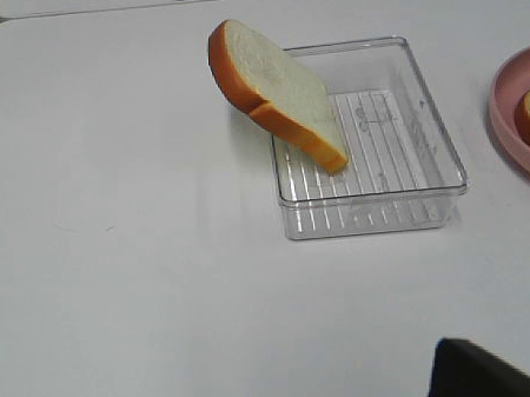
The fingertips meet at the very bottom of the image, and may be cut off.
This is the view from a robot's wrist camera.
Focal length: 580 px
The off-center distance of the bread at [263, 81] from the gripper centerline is 4.6 centimeters right.
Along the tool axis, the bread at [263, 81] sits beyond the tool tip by 35.0 centimeters.
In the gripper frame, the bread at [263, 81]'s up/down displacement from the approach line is 2.1 centimeters up.
